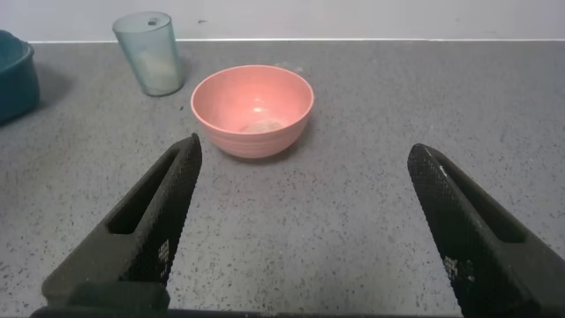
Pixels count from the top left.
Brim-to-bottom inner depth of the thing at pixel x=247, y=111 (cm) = 7
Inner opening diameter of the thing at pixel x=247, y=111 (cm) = 14
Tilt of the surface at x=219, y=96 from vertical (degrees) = 23
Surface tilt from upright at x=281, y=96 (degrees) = 21
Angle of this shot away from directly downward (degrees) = 45
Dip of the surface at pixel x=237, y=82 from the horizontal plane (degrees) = 66
